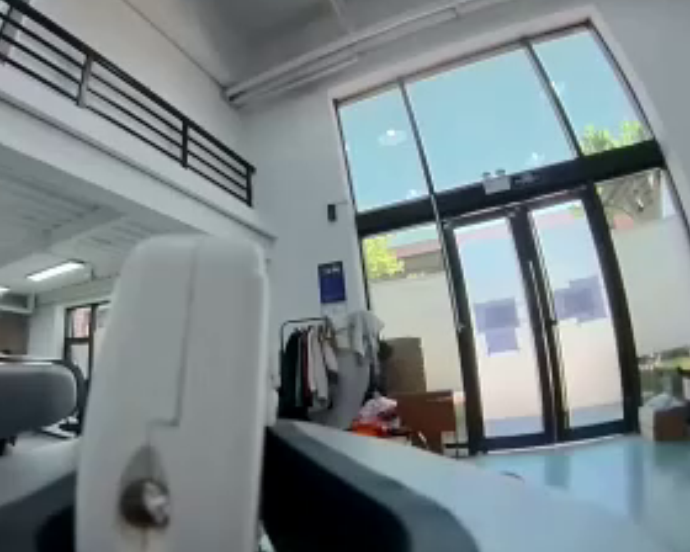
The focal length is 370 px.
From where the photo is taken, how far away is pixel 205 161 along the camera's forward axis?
3.975 metres

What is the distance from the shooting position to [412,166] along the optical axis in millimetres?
4728

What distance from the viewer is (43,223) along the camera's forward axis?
2958 mm

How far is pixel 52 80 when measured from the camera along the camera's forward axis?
7.272 feet

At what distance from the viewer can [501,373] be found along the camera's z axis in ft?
13.508

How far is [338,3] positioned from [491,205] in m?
3.142

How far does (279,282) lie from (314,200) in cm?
111.1

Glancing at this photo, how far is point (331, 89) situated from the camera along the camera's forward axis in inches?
190.11

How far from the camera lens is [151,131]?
10.711 ft

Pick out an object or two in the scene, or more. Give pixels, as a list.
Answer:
- remote (168, 469)

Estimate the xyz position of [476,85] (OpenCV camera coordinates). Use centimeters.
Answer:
(182.4, -240.4, 460.8)

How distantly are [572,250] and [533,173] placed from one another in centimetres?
94.6

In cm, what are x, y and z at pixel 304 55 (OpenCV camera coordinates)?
(-40.7, -292.2, 446.9)

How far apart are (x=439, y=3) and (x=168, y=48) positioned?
3515mm

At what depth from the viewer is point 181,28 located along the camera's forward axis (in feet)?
12.768

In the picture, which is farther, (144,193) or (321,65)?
(321,65)
